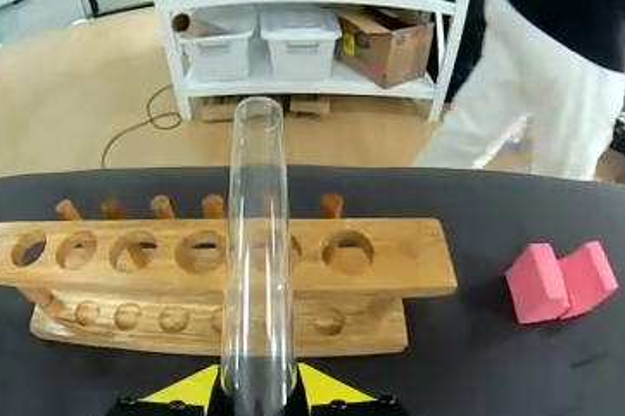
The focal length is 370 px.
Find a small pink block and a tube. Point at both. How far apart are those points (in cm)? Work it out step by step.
Small pink block: pixel (536, 278), depth ≈ 18.8 cm
Tube: pixel (254, 252), depth ≈ 11.2 cm
Difference across the image ≈ 17.7 cm
Depth difference = 18.8 − 11.2 = 7.6 cm
Total distance = √(difference across the image² + depth difference²) = √(17.7² + 7.6²) = 19.3 cm
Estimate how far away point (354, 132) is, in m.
1.48
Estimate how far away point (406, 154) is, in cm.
139.6
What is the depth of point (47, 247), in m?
0.15
